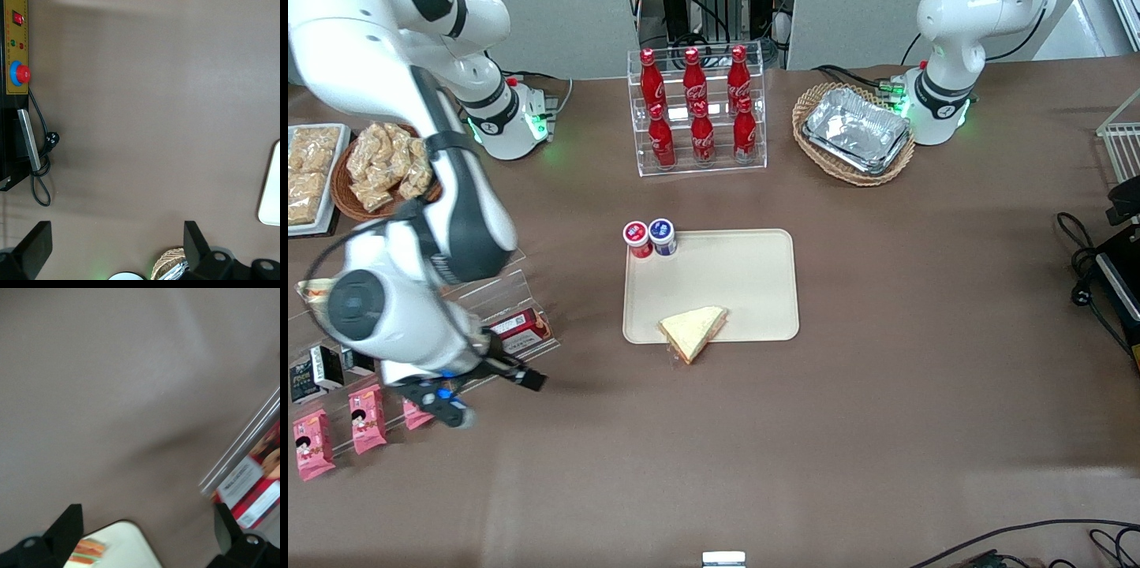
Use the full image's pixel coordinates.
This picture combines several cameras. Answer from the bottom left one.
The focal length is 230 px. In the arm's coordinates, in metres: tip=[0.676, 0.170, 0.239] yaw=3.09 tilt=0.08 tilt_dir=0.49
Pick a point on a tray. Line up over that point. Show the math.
Tray: at (124, 547)
Going straight down, the gripper lands at: (168, 435)
Error right in the image ≈ -0.091 m
Error up in the image ≈ -0.220 m
Image right, in the arm's axes = (cos(yaw), sin(yaw)) = (cos(3.09), sin(3.09)) = (-0.999, 0.052)
Image up, in the arm's axes = (-sin(yaw), cos(yaw)) = (-0.052, -0.999)
Move = error right * image right + error up * image up = -0.091 * (-0.999, 0.052) + (-0.220) * (-0.052, -0.999) = (0.102, 0.215) m
New position = tip + move = (0.676, 0.170) + (0.102, 0.215) = (0.778, 0.385) m
Distance to move = sqrt(0.102^2 + 0.215^2) = 0.238 m
Lined up to begin with (within 0.02 m)? 0.238 >= 0.02, so no
